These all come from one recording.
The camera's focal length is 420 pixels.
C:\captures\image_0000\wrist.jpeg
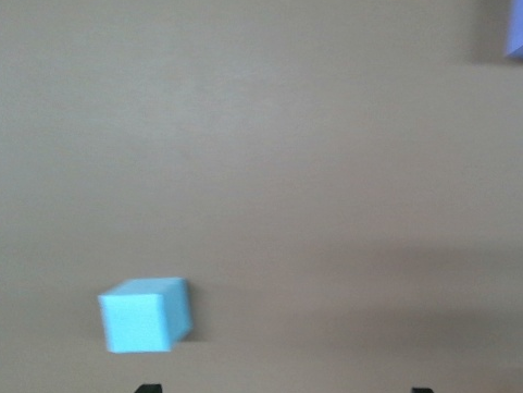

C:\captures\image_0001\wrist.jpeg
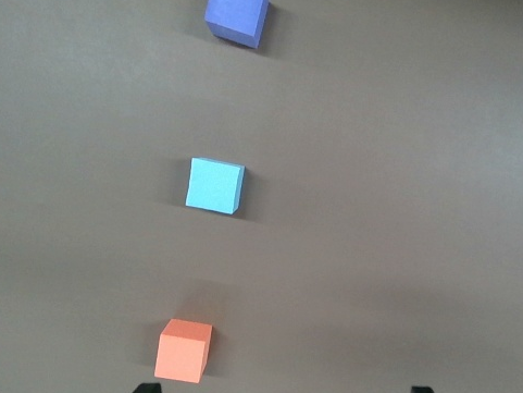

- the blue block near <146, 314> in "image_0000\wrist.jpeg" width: 3.5 inches
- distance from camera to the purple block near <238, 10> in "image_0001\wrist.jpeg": 19.0 inches
